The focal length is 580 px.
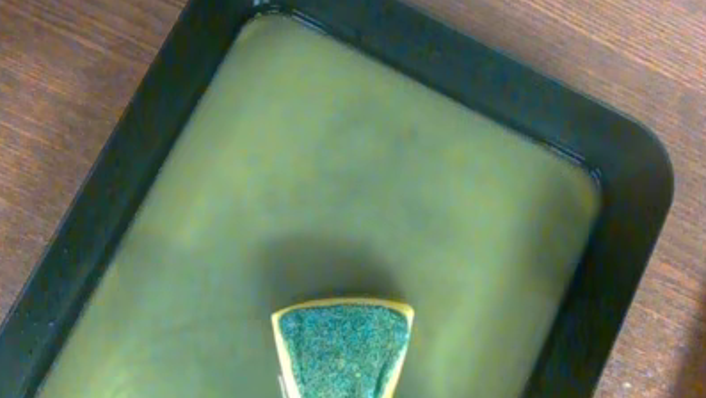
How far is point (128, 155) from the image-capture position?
212 mm

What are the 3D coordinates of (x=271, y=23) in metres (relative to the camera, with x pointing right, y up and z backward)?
(-0.035, 0.074, -0.252)

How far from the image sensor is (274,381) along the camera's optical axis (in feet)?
0.735

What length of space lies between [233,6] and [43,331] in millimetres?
144

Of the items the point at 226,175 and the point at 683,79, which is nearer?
the point at 226,175

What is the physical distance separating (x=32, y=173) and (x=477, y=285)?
0.187m

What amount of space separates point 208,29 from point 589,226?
175 mm

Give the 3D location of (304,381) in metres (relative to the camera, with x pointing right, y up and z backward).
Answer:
(-0.017, -0.064, -0.200)

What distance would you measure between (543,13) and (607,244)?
0.111 meters

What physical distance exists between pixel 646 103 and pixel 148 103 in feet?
0.703

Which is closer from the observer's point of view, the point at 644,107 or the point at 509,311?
the point at 509,311

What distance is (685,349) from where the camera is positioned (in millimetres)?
243

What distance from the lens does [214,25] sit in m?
0.230

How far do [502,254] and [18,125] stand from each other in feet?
0.677

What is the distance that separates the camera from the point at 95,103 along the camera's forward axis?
9.60 inches

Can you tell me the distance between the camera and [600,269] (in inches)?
8.94

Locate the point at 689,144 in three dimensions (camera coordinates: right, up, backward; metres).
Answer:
(0.154, 0.025, -0.262)

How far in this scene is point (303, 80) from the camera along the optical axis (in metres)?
0.249

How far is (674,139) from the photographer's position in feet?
0.860

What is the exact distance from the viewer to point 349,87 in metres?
0.250
